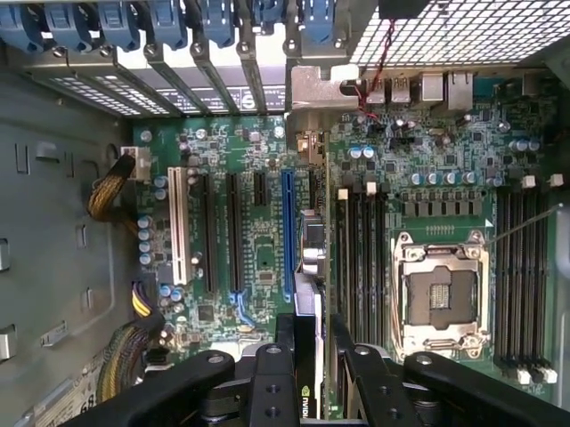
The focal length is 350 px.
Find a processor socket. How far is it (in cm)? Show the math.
Position in the image: (440, 280)
Edge pixels: (391, 294), (488, 293)
Span in pixels = √((488 - 391)² + (294 - 293)²) = 97 px
Actual span ≈ 7.5 cm
Distance = focal length · actual span / span in pixels = 350 · 7.5 / 97 = 27.1 cm
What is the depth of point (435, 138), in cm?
26.2
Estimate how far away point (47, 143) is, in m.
0.179
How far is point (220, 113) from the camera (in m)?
0.254
